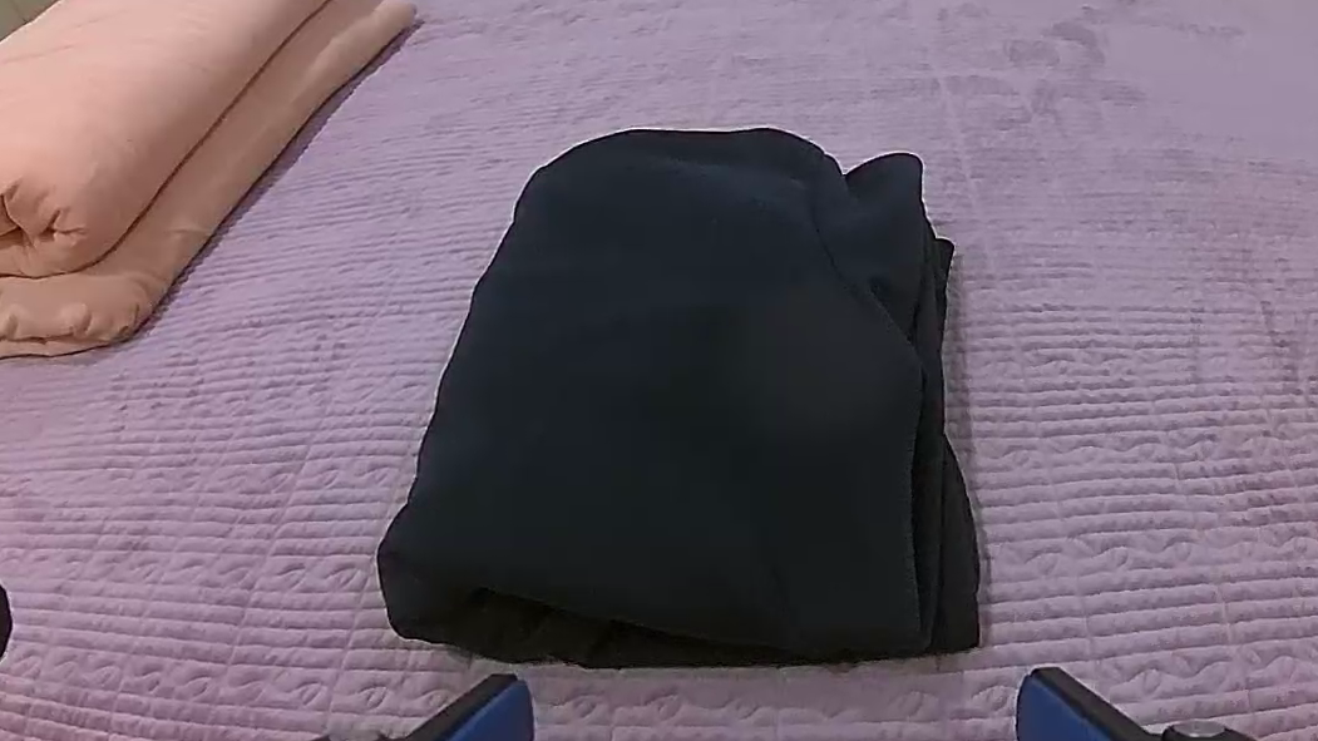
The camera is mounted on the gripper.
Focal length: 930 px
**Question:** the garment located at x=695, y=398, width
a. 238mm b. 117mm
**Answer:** a

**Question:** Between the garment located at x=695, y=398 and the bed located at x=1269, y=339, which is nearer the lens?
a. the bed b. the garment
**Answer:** b

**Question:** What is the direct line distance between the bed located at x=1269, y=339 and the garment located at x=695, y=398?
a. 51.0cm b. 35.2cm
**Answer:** b

